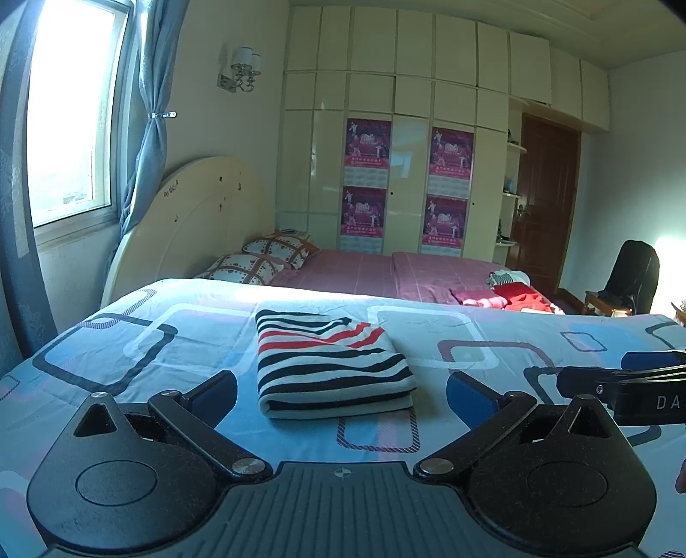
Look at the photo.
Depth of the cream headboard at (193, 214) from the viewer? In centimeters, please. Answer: 139.5 cm.
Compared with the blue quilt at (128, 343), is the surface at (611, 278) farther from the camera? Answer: Yes.
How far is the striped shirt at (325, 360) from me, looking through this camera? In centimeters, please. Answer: 46.0 cm.
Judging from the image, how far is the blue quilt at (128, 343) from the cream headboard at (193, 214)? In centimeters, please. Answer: 106.5 cm.
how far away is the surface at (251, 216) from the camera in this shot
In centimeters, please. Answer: 215.2 cm.
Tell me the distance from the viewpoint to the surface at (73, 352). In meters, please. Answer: 0.431 m.
